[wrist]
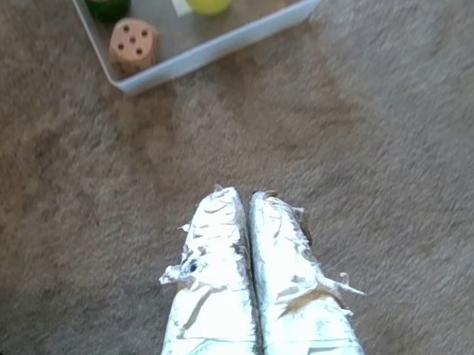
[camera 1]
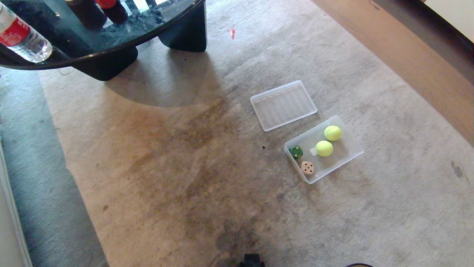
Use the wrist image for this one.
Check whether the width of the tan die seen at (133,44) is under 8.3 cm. Yes.
